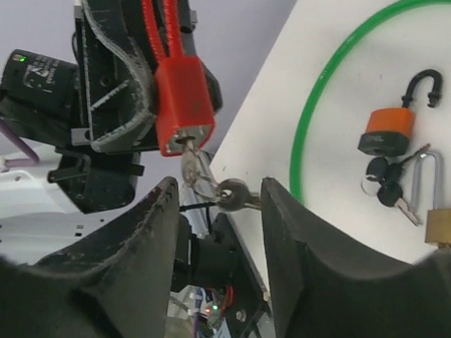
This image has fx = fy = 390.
Operator: How should I move, left or right, to get my gripper in line with the brass padlock @ (448,227)?
Robot: right
Operator: From where this photo was taken, how far away is the thin silver key @ (235,196)?
Robot: 15 centimeters
Operator: remaining gripper advance to the brass padlock @ (448,227)?
Robot: 5 centimeters
